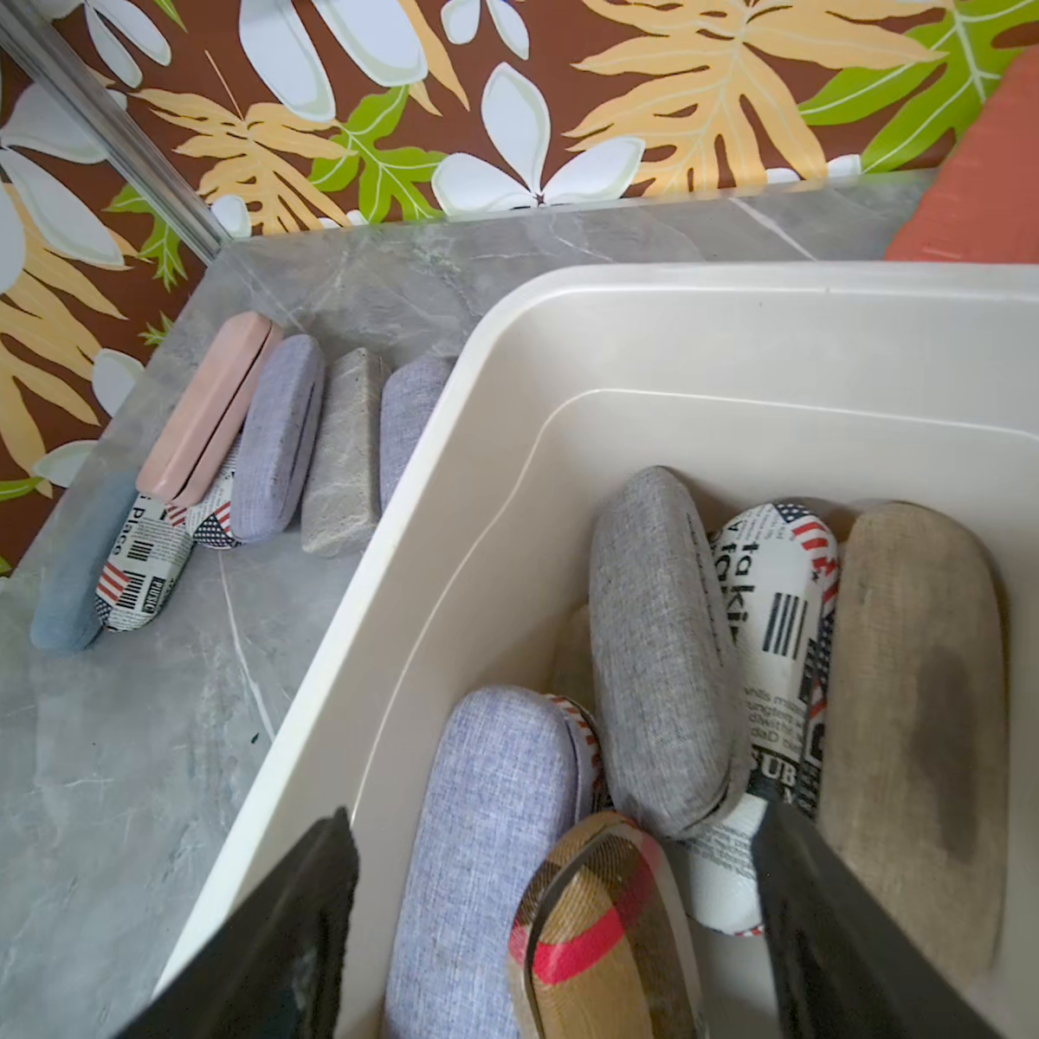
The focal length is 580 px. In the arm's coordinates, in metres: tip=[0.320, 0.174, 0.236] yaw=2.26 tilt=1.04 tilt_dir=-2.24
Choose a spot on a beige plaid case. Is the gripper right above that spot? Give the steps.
Beige plaid case: pixel (596, 937)
Going straight down, the gripper lands at: (650, 871)
Error right in the image ≈ -0.013 m
Error up in the image ≈ -0.015 m
Image right, in the arm's axes = (cos(yaw), sin(yaw)) = (cos(2.26), sin(2.26)) = (-0.636, 0.772)
Image up, in the arm's axes = (-sin(yaw), cos(yaw)) = (-0.772, -0.636)
Move = error right × image right + error up × image up = -0.013 × (-0.636, 0.772) + (-0.015) × (-0.772, -0.636) = (0.020, 0.000) m
Goal = tip + move = (0.320, 0.174) + (0.020, 0.000) = (0.340, 0.174) m
Length of the move = √(0.020² + 0.000²) = 0.02000 m
Lined up (within 0.02 m)? 0.02000 ≥ 0.02, so no
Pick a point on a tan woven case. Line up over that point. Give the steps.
Tan woven case: pixel (913, 720)
Going straight down, the gripper lands at: (650, 871)
Error right in the image ≈ 0.089 m
Error up in the image ≈ 0.043 m
Image right, in the arm's axes = (cos(yaw), sin(yaw)) = (cos(2.26), sin(2.26)) = (-0.636, 0.772)
Image up, in the arm's axes = (-sin(yaw), cos(yaw)) = (-0.772, -0.636)
Move = error right × image right + error up × image up = 0.089 × (-0.636, 0.772) + 0.043 × (-0.772, -0.636) = (-0.090, 0.041) m
Goal = tip + move = (0.320, 0.174) + (-0.090, 0.041) = (0.230, 0.215) m
Length of the move = √((-0.090)² + 0.041²) = 0.099 m
Lined up before the move (within 0.02 m)? 0.099 ≥ 0.02, so no
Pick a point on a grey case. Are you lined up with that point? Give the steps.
Grey case: pixel (661, 649)
Going straight down, the gripper lands at: (650, 871)
Error right in the image ≈ 0.008 m
Error up in the image ≈ 0.067 m
Image right, in the arm's axes = (cos(yaw), sin(yaw)) = (cos(2.26), sin(2.26)) = (-0.636, 0.772)
Image up, in the arm's axes = (-sin(yaw), cos(yaw)) = (-0.772, -0.636)
Move = error right × image right + error up × image up = 0.008 × (-0.636, 0.772) + 0.067 × (-0.772, -0.636) = (-0.057, -0.036) m
Goal = tip + move = (0.320, 0.174) + (-0.057, -0.036) = (0.263, 0.138) m
Length of the move = √((-0.057)² + (-0.036)²) = 0.067 m
Lined up (within 0.02 m)? 0.067 ≥ 0.02, so no
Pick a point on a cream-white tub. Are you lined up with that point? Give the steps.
Cream-white tub: pixel (878, 289)
Going straight down, the gripper lands at: (650, 871)
Error right in the image ≈ 0.093 m
Error up in the image ≈ 0.144 m
Image right, in the arm's axes = (cos(yaw), sin(yaw)) = (cos(2.26), sin(2.26)) = (-0.636, 0.772)
Image up, in the arm's axes = (-sin(yaw), cos(yaw)) = (-0.772, -0.636)
Move = error right × image right + error up × image up = 0.093 × (-0.636, 0.772) + 0.144 × (-0.772, -0.636) = (-0.170, -0.020) m
Goal = tip + move = (0.320, 0.174) + (-0.170, -0.020) = (0.150, 0.154) m
Length of the move = √((-0.170)² + (-0.020)²) = 0.171 m
Lined up (within 0.02 m)? 0.171 ≥ 0.02, so no
